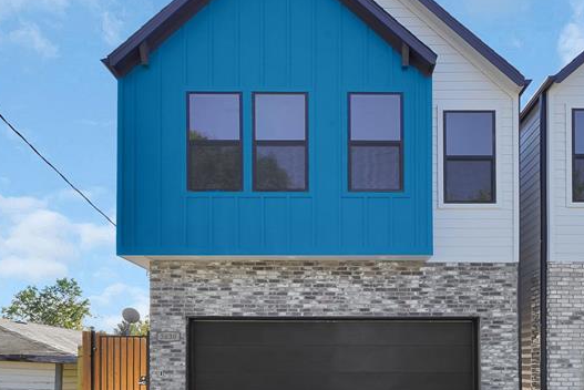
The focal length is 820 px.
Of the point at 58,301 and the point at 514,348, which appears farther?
the point at 58,301

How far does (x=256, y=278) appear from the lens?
13193mm

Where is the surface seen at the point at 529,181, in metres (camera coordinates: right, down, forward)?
(4.35, -0.25, 14.81)

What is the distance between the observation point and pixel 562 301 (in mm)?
13116

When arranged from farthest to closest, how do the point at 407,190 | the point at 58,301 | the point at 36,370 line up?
1. the point at 58,301
2. the point at 36,370
3. the point at 407,190

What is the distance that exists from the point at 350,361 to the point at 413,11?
5.92 metres

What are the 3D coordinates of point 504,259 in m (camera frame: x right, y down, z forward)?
(3.44, 1.04, 13.08)

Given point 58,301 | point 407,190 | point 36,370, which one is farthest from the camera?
point 58,301

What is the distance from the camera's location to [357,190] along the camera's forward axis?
1264 centimetres

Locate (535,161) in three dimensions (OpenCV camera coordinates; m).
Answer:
(4.32, -0.60, 14.30)

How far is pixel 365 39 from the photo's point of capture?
505 inches

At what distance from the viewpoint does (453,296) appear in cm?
1308

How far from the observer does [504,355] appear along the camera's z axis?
13.1m

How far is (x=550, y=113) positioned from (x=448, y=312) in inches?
146

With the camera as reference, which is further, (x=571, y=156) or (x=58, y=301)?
(x=58, y=301)

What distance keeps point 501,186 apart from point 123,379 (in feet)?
25.6

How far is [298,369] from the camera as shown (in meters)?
13.4

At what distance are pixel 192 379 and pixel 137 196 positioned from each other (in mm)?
3173

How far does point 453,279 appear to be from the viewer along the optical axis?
1310 centimetres

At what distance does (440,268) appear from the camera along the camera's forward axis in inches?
516

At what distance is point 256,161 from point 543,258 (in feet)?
16.5

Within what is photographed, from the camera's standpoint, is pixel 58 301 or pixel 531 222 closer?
pixel 531 222

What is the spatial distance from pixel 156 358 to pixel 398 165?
4.94m
